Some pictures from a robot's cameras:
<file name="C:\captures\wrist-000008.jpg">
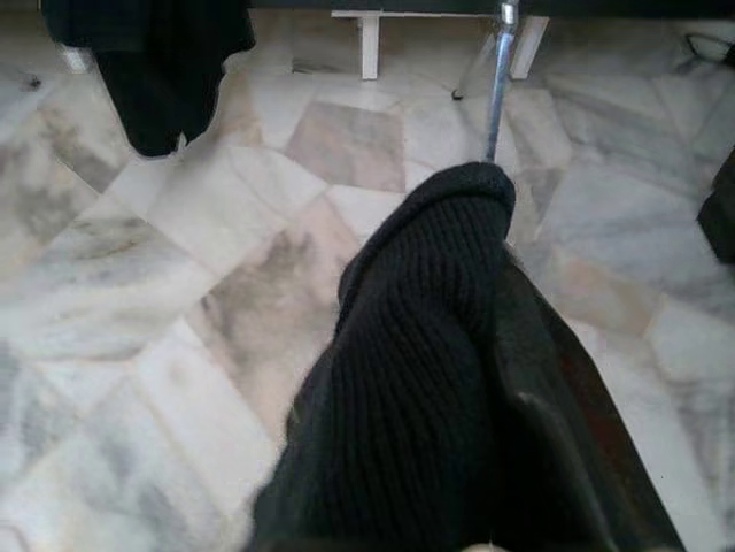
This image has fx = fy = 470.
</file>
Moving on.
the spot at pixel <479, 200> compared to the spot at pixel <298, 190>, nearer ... The spot at pixel <479, 200>.
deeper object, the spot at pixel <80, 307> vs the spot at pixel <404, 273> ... The spot at pixel <80, 307>.
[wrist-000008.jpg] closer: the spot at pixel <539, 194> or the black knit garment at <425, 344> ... The black knit garment at <425, 344>.
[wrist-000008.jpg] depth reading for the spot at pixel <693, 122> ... 109 centimeters.
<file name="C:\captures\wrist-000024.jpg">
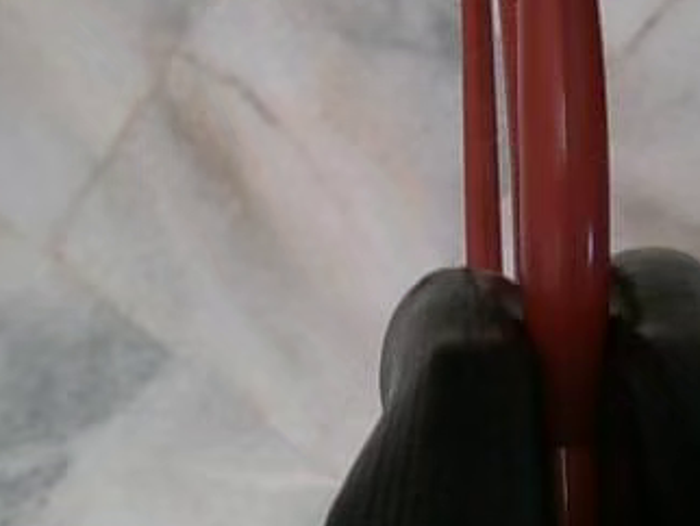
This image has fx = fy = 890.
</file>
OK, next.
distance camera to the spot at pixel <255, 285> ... 72 centimeters.
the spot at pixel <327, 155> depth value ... 68 centimeters.
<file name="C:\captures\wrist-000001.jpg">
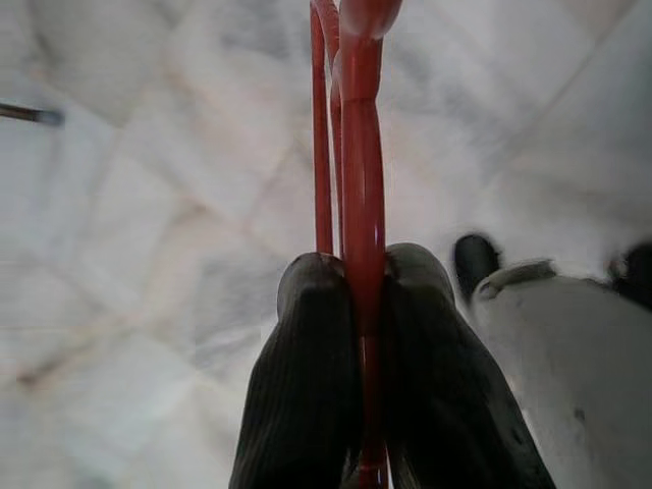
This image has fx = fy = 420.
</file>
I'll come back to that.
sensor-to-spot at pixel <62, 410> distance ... 86 centimeters.
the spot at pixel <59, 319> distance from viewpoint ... 84 centimeters.
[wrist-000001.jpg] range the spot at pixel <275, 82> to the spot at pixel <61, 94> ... 50 centimeters.
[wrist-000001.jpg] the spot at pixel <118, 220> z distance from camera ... 80 centimeters.
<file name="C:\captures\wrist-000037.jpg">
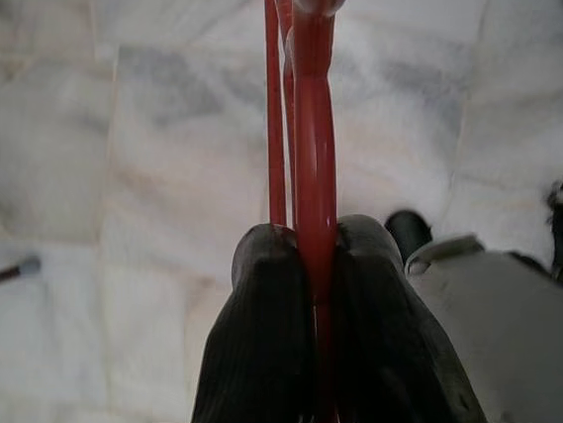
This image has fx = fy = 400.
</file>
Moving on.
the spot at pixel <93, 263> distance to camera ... 68 centimeters.
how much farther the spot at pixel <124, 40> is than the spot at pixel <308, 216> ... 57 centimeters.
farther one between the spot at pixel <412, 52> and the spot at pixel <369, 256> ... The spot at pixel <412, 52>.
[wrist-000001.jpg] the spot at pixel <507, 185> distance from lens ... 59 centimeters.
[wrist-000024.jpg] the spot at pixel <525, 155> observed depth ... 8 centimeters.
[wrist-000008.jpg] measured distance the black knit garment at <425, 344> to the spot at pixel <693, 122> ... 133 centimeters.
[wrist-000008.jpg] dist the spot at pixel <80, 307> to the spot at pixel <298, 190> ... 44 centimeters.
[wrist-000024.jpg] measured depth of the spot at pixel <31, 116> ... 77 centimeters.
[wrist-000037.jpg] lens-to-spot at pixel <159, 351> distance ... 68 centimeters.
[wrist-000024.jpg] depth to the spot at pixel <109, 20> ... 73 centimeters.
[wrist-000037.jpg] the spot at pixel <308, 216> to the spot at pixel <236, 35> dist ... 61 centimeters.
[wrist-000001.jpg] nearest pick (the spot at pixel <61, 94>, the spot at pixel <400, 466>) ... The spot at pixel <400, 466>.
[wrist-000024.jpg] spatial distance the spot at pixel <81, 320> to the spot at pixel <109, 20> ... 24 centimeters.
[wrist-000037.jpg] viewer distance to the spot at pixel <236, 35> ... 62 centimeters.
